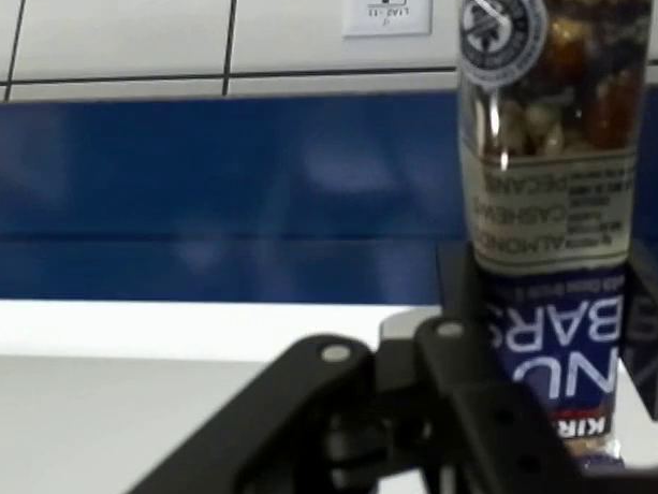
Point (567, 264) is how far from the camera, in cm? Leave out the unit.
14.2

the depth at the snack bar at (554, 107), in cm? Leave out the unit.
12.8

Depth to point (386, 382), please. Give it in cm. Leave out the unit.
12.3

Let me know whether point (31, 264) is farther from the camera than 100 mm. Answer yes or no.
Yes.

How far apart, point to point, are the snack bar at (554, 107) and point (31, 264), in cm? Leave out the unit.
20.2

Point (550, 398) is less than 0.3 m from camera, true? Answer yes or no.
Yes.

